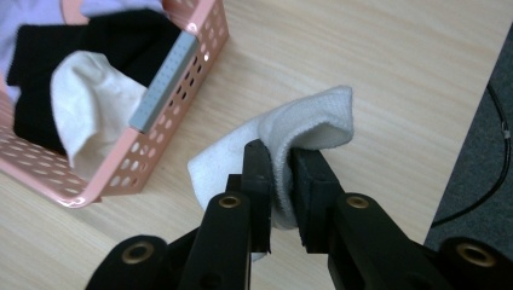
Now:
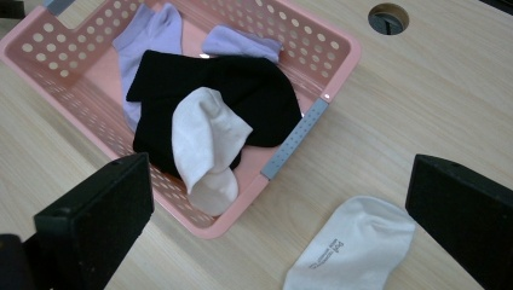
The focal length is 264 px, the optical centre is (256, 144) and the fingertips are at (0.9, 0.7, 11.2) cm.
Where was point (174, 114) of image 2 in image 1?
[51, 87]
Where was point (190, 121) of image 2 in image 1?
[67, 90]
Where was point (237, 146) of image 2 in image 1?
[133, 109]
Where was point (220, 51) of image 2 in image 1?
[100, 10]
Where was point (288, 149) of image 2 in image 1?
[156, 93]
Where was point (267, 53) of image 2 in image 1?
[149, 2]
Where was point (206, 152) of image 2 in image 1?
[85, 119]
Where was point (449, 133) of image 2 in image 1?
[357, 54]
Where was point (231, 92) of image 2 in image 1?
[119, 52]
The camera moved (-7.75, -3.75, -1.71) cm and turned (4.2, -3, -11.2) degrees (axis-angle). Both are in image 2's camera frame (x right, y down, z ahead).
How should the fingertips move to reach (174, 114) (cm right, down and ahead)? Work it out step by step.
Match in image 1: (51, 87)
Lens distortion: small
Without the rotation = (51, 87) rotated by (-4.2, 3, 11.2) degrees = (88, 73)
Disparity in x = 88 - 174 = -86 px
Pixels from centre = 88 - 256 = -168 px
Depth = (focal length * move right - pixels from centre * move ahead) / disparity = (264 * (-7.75) - (-168) * (-1.71)) / (-86) = (-2046 - 287.28) / (-86) = -2333.28 / (-86) = 27.1 cm
Right of the camera = (x - centre x) * depth / focal length = (174 - 256) * 27.1 / 264 = -8.4 cm
Down from the camera = (y - centre y) * depth / focal length = (114 - 144) * 27.1 / 264 = -3.1 cm
Offset = (right, down, depth) - fingertips = (-8.4, -3.1, 27.1) - (0.9, 0.7, 11.2) = (-9.3, -3.8, 15.9) cm
Would the fingertips close on that exact spot? no
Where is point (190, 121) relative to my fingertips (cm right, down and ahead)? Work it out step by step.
Match in image 1: (67, 90)
Lens distortion: small
Without the rotation = (67, 90) rotated by (-4.2, 3, 11.2) degrees = (101, 79)
Disparity in x = 101 - 190 = -89 px
Pixels from centre = 101 - 256 = -155 px
Depth = (focal length * move right - pixels from centre * move ahead) / disparity = (264 * (-7.75) - (-155) * (-1.71)) / (-89) = (-2046 - 265.05) / (-89) = -2311.05 / (-89) = 26.0 cm
Right of the camera = (x - centre x) * depth / focal length = (190 - 256) * 26.0 / 264 = -6.5 cm
Down from the camera = (y - centre y) * depth / focal length = (121 - 144) * 26.0 / 264 = -2.3 cm
Offset = (right, down, depth) - fingertips = (-6.5, -2.3, 26.0) - (0.9, 0.7, 11.2) = (-7.4, -3.0, 14.8) cm
Would the fingertips close on that exact spot? no
